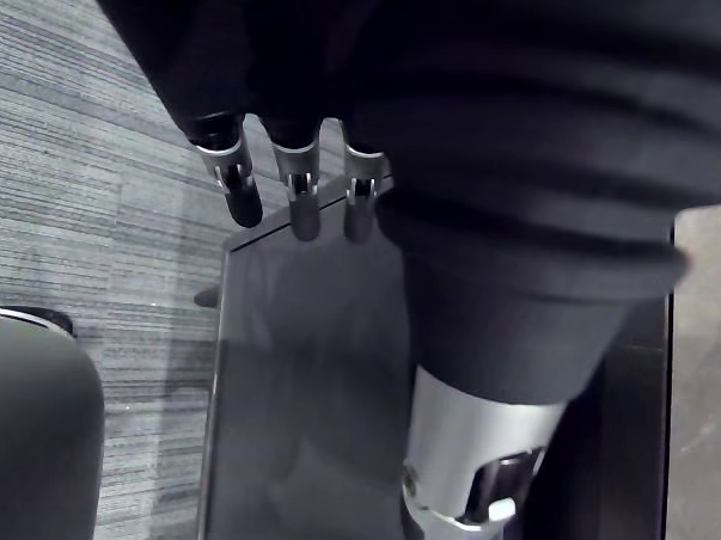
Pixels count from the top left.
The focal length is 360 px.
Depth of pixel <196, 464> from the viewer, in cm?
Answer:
60 centimeters.
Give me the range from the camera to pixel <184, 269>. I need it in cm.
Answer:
60 centimeters.
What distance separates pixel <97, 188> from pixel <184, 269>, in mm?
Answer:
162 millimeters.
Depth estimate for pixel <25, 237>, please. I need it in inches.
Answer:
20 inches.
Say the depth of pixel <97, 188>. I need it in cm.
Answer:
55 centimeters.
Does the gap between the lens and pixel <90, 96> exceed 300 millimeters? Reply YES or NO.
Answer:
YES.
